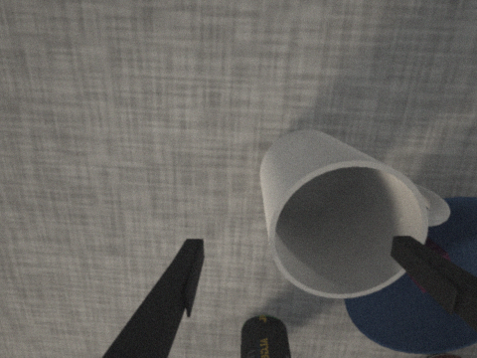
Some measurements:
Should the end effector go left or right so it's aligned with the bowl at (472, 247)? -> right
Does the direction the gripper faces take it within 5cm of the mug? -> No.
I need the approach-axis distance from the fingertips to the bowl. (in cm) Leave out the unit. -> 11.8
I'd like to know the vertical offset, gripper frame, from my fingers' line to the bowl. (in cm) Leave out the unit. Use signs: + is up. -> -6.8
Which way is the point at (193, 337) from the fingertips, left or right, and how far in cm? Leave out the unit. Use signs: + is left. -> 8.3
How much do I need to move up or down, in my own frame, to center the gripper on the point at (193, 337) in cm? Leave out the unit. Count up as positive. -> -20.7
